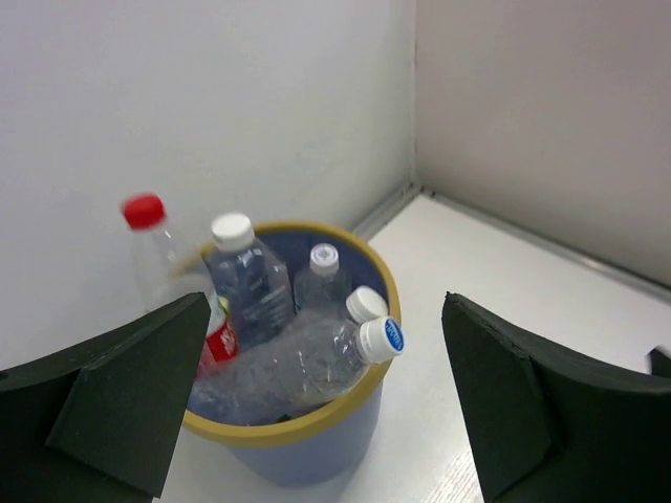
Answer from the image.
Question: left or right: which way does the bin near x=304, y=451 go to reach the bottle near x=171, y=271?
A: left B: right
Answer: A

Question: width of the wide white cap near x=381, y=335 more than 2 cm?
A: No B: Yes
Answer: B

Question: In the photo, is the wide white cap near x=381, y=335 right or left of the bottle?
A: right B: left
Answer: A

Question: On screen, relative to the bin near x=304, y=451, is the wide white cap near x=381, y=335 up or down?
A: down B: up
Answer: B

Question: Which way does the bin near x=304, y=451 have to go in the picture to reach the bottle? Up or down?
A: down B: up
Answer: B

